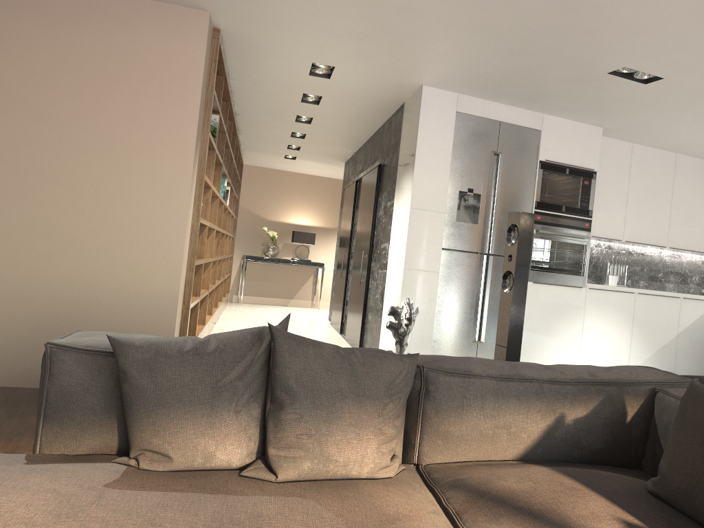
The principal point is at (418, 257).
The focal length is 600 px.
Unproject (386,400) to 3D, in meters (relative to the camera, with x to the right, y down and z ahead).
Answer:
(-0.09, 0.40, 1.68)

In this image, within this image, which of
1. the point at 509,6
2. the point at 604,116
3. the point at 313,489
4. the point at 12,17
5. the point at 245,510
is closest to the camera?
the point at 245,510

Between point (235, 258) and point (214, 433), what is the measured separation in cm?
981

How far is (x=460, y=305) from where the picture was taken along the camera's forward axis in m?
5.24

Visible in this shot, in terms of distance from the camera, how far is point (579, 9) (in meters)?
3.35

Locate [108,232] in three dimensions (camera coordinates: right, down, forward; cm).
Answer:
(-195, -16, 381)

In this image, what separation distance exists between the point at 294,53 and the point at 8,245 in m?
2.33

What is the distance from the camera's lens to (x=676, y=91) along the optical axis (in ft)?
14.9

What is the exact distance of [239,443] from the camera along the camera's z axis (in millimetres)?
1546

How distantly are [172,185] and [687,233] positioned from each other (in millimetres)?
5283

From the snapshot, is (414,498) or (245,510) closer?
(245,510)

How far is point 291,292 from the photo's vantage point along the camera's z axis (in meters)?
11.3

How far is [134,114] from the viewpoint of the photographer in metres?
3.84

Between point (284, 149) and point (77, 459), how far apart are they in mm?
7748

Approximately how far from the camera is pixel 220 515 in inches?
50.2

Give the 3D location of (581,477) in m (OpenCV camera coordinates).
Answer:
(0.46, 0.62, 1.71)

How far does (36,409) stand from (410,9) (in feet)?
10.1

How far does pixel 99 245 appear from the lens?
12.5 ft

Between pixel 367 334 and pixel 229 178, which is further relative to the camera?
pixel 229 178

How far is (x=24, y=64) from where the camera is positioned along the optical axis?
3.69 metres

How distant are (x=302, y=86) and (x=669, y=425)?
178 inches

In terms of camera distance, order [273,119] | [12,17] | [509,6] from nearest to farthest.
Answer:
[509,6] < [12,17] < [273,119]

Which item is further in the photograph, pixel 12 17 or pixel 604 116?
pixel 604 116
